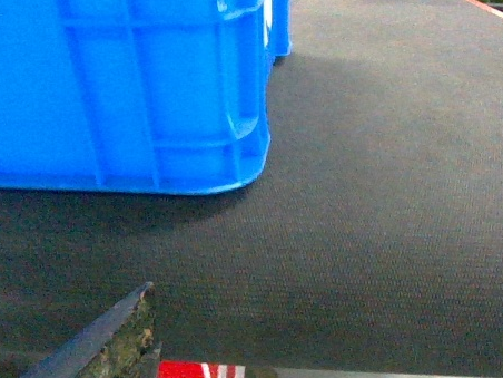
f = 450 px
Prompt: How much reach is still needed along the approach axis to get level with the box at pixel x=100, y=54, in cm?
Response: Around 11.6 centimeters to go.

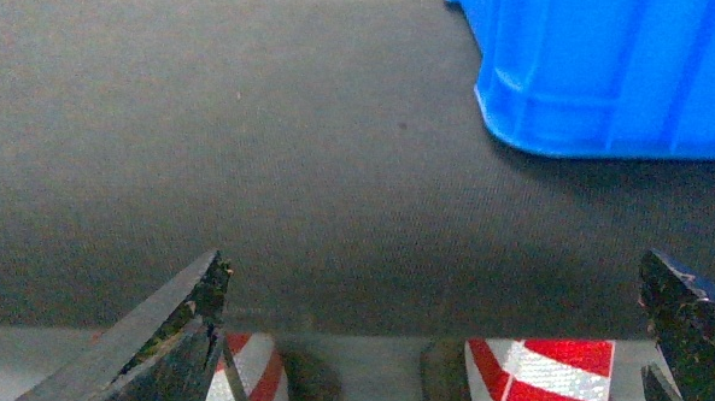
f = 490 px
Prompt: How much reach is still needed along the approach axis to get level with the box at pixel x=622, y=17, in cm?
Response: Around 12.0 centimeters to go.

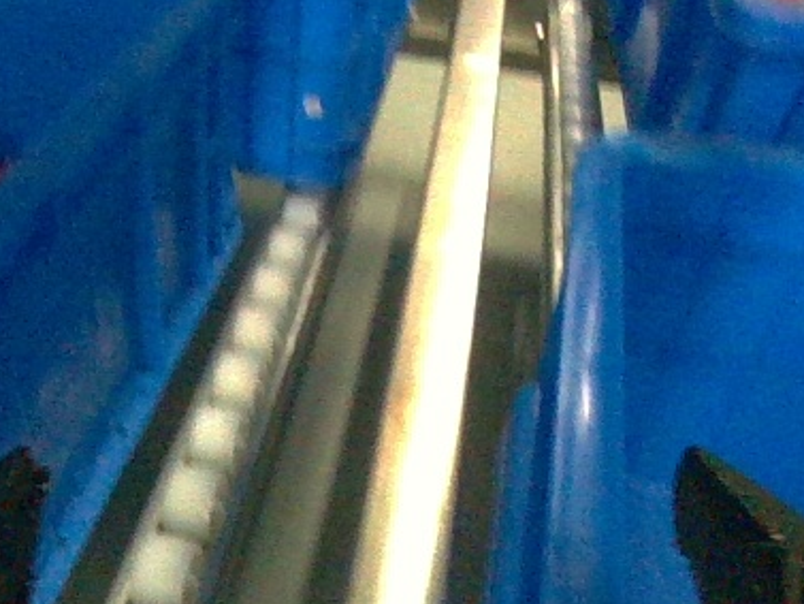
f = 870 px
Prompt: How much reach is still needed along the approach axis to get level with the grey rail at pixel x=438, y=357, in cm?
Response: Around 27.8 centimeters to go.

